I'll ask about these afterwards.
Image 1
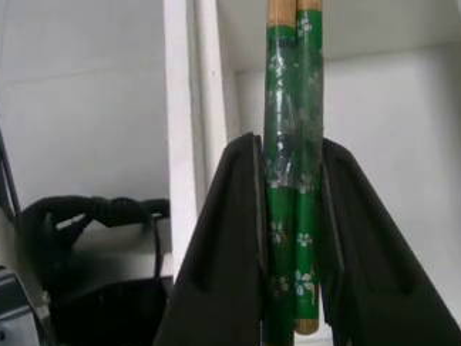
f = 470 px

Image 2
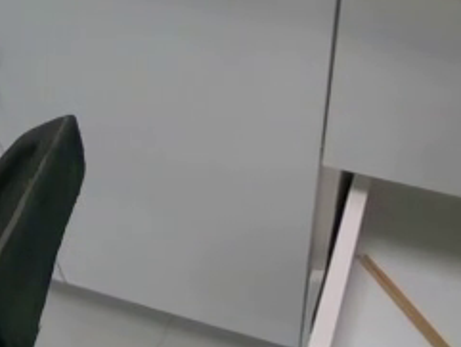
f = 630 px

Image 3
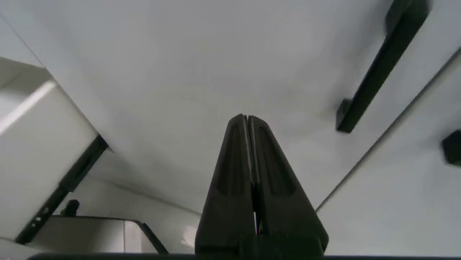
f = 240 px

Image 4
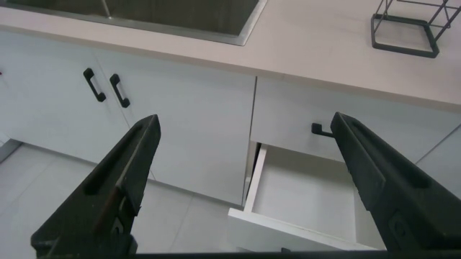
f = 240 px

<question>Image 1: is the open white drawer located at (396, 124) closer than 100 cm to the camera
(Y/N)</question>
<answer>Y.</answer>
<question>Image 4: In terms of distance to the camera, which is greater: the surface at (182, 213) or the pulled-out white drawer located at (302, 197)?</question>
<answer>surface at (182, 213)</answer>
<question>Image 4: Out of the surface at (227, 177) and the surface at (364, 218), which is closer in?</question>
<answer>surface at (364, 218)</answer>
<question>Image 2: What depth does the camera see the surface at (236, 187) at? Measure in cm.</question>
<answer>62.8</answer>
